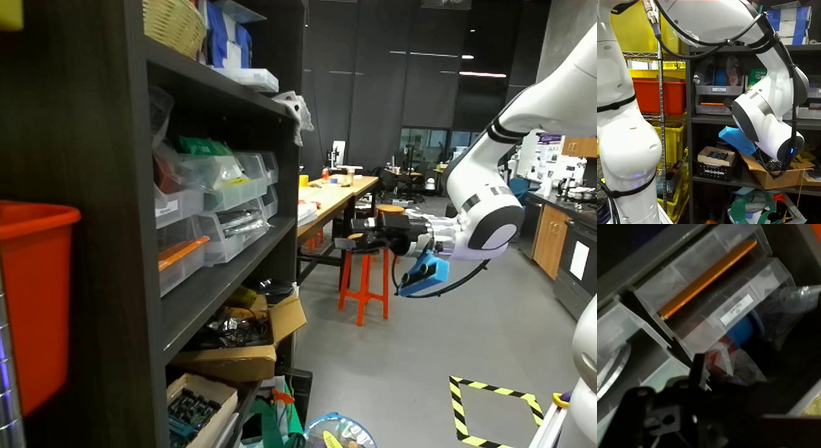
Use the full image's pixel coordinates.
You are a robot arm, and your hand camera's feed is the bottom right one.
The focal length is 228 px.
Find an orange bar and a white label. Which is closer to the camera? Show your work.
Orange bar: at (709, 278), depth: about 41.6 cm
White label: at (736, 309), depth: about 46.5 cm
Compare the depths: 41.6 < 46.5
Closer: orange bar
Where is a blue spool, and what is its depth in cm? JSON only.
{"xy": [741, 331], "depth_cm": 56.7}
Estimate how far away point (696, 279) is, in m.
0.426
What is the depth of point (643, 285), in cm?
39.8
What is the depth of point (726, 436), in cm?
8.3
